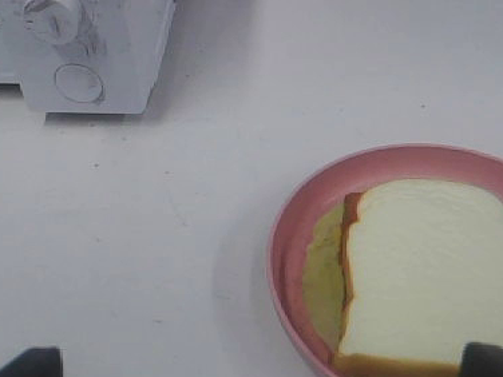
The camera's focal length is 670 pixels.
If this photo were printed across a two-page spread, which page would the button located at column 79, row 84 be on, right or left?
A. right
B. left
B
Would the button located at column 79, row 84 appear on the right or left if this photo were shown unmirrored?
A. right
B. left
B
